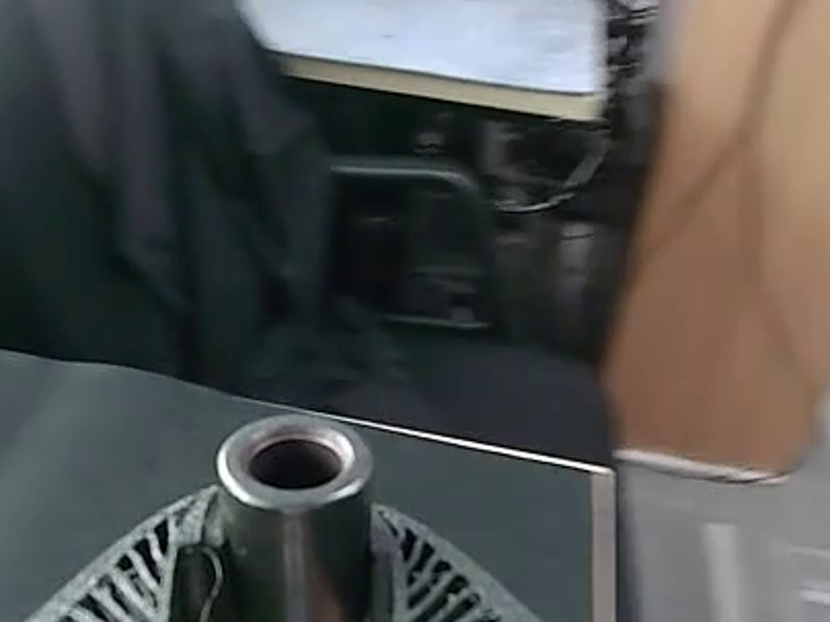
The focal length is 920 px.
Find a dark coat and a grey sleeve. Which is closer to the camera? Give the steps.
Dark coat: pixel (103, 157), depth ≈ 77.5 cm
Grey sleeve: pixel (290, 567), depth ≈ 11.6 cm
Compare the depths: 11.6 < 77.5
Closer: grey sleeve
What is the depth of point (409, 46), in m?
1.08
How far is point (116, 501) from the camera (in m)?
0.44
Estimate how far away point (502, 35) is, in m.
1.14
